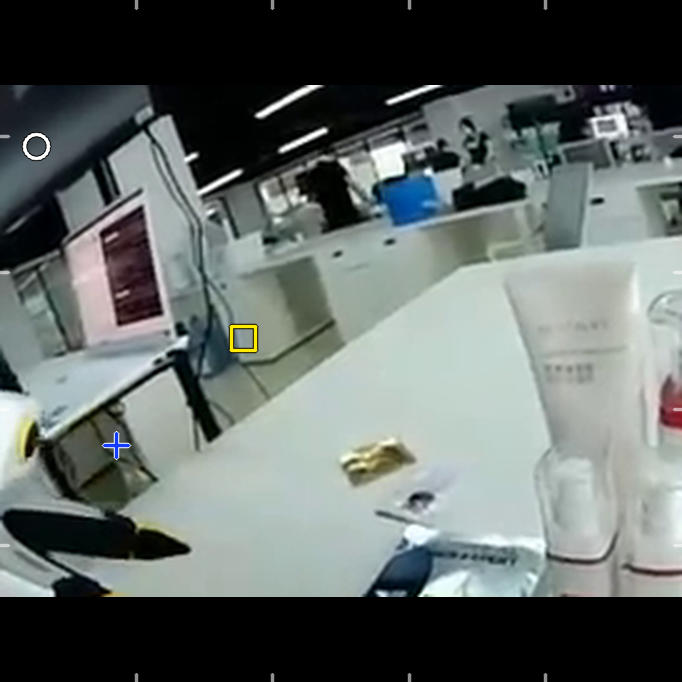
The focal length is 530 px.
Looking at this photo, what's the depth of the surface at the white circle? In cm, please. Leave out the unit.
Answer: 69
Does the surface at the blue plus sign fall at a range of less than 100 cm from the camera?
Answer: no
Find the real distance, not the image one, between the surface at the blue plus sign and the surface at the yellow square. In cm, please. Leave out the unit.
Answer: 185
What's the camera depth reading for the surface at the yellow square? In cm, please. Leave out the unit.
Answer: 392
